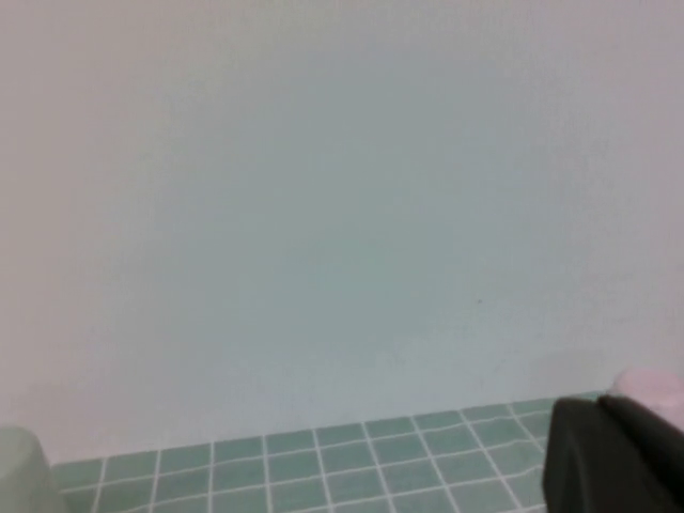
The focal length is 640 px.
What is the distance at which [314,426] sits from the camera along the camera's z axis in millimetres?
567

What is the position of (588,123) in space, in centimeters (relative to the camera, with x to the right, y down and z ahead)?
(19.8, -11.0, 50.6)

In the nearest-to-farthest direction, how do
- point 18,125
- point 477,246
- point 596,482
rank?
point 596,482 < point 18,125 < point 477,246

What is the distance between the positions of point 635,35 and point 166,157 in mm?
359

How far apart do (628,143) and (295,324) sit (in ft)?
0.997

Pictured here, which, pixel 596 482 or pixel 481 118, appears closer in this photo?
pixel 596 482

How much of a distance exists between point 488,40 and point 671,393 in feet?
0.932

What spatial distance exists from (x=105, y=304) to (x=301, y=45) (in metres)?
0.244

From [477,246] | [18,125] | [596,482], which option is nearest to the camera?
[596,482]

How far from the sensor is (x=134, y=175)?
47.0cm

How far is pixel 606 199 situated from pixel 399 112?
19.3 centimetres

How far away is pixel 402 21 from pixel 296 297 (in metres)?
0.222

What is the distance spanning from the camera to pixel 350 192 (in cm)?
49.5

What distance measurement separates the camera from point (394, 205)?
50.4 centimetres

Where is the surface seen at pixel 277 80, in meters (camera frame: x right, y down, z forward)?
(-0.040, -0.131, 0.459)

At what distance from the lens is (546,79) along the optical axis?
0.487 m

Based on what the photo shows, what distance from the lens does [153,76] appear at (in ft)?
1.466

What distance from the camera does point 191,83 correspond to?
452mm

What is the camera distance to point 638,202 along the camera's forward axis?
54.0 cm

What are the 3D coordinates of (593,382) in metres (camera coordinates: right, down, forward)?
(0.240, 0.108, 0.600)

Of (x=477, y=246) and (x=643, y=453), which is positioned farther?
(x=477, y=246)

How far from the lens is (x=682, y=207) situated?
549mm
